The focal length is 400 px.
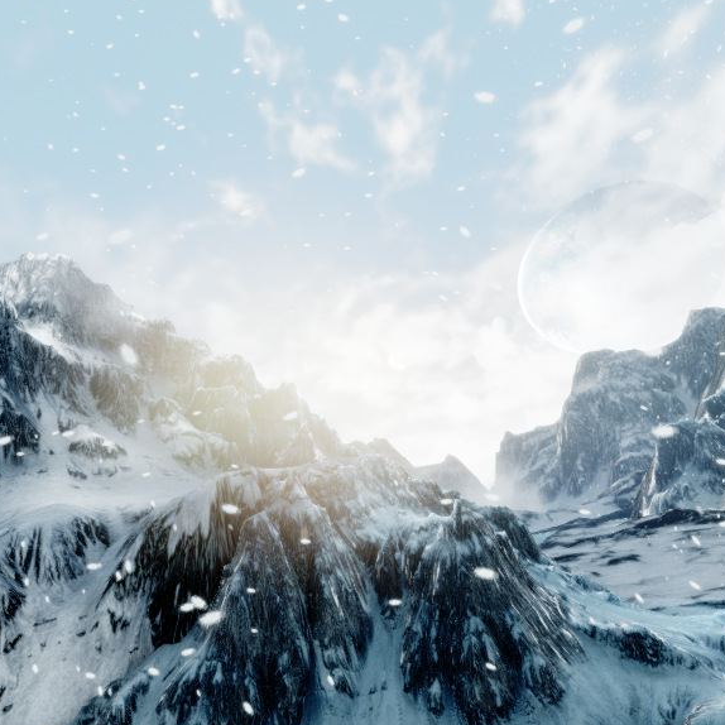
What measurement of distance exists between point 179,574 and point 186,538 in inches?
24.5

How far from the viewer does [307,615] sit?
22.2 ft

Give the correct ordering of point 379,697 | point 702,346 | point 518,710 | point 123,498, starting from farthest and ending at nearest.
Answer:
point 702,346, point 123,498, point 379,697, point 518,710

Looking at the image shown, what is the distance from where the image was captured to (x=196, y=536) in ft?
25.5

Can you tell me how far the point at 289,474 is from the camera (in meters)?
9.99

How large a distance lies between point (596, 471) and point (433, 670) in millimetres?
79783

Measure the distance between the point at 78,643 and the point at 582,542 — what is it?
2627 cm

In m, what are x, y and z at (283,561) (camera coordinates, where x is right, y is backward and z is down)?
(-1.46, -7.30, 3.67)

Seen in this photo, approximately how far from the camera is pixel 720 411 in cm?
3925

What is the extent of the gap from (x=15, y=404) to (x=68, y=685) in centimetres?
1430

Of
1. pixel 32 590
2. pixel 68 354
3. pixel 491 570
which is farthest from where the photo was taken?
pixel 68 354

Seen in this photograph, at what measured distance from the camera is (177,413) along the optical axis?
24.6 m

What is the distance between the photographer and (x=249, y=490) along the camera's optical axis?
9.03 meters

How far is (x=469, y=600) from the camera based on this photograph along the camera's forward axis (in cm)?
634

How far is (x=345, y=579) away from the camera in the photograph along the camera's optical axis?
7.39 m

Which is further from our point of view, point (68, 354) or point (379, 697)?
point (68, 354)

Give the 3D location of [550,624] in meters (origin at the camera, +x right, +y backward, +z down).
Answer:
(2.95, -6.30, 4.15)

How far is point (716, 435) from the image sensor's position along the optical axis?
111ft

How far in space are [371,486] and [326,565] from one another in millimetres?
2922

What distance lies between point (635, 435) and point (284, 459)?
69.4 metres

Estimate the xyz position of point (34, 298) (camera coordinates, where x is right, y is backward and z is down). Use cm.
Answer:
(-2345, -2867, -446)

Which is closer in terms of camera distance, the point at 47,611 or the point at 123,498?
the point at 47,611

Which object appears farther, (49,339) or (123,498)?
(49,339)
